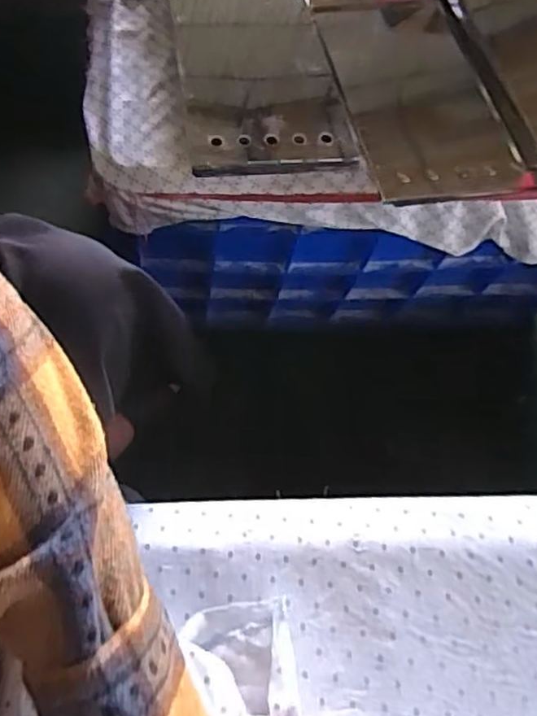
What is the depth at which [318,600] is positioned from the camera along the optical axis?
48.1 centimetres

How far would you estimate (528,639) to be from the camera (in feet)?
1.635

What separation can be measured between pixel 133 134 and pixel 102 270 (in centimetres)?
25.8

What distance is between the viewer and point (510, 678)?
49.1 cm

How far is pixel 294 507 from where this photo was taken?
50.2 centimetres

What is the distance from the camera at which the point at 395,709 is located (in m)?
0.473

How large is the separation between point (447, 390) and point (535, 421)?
0.115 meters

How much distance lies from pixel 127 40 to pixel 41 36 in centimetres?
66.6

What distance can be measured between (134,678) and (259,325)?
668mm

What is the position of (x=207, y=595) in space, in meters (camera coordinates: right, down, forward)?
(-0.047, 0.146, 0.466)

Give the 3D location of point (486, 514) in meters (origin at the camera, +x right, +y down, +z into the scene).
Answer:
(0.139, 0.095, 0.517)

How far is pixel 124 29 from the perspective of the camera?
0.618m

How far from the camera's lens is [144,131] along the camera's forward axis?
22.86 inches

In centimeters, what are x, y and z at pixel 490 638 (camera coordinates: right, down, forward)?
(12.8, 16.3, 49.4)

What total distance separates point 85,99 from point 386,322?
572 millimetres

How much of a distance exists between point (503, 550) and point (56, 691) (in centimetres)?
31.8

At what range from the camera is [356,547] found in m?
0.490

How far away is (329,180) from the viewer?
596 mm
